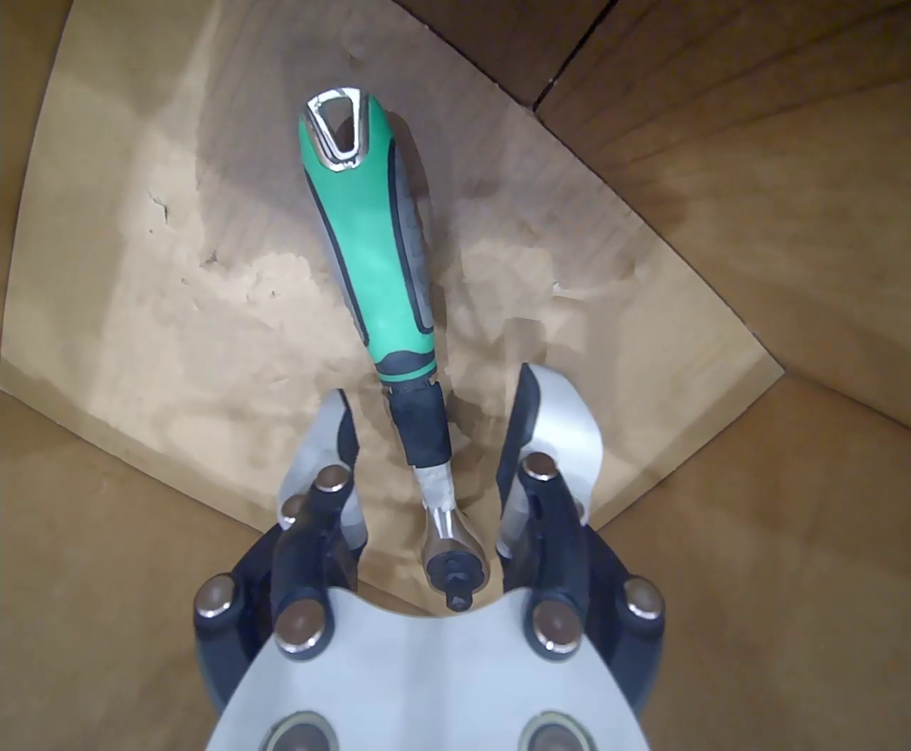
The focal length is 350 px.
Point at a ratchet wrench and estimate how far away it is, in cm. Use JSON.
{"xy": [370, 243], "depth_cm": 10.0}
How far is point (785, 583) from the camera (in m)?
0.10
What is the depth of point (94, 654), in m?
0.11
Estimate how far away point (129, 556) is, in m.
0.14
